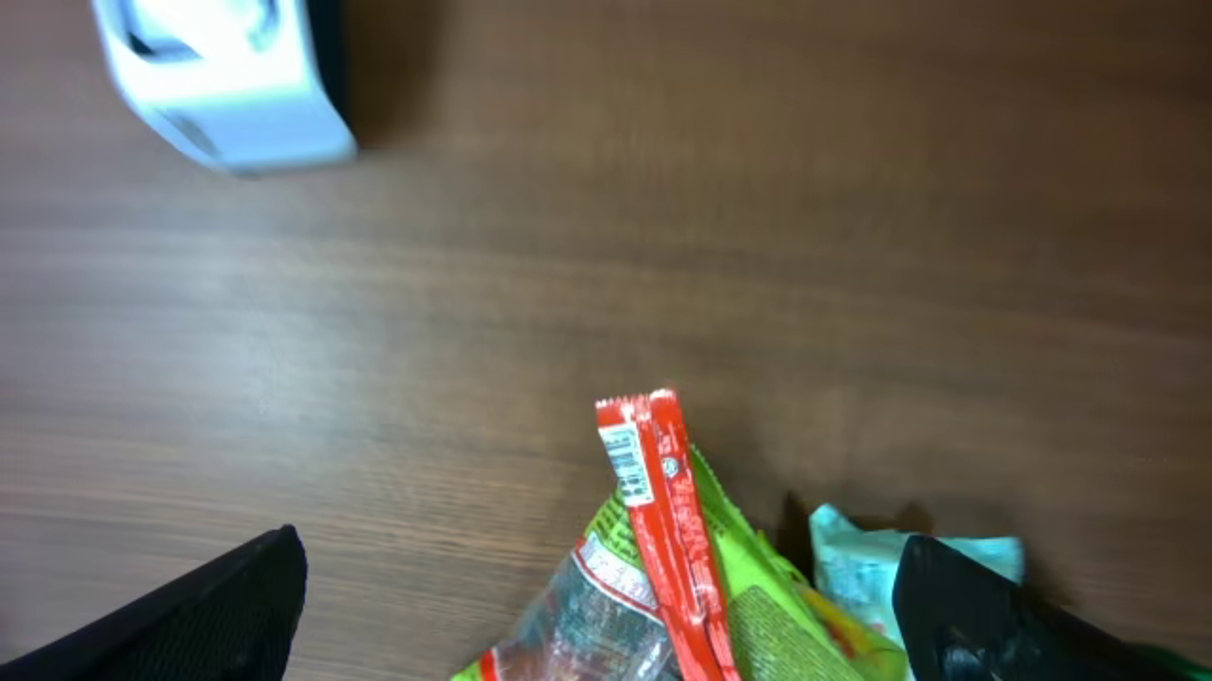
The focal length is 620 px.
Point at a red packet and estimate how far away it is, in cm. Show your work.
Position in the image: (641, 428)
Endpoints: (640, 548), (708, 531)
Size in pixels = sqrt((708 - 640)^2 + (548 - 531)^2) = 70 px
True size ≈ 2.8 cm
Depth = focal length * true size / size in pixels = 620 * 2.8 / 70 = 24.8 cm
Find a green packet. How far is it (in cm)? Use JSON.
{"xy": [588, 634], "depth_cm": 25.6}
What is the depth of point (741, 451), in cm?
29.5
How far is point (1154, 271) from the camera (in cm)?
29.5
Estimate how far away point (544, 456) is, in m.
0.301
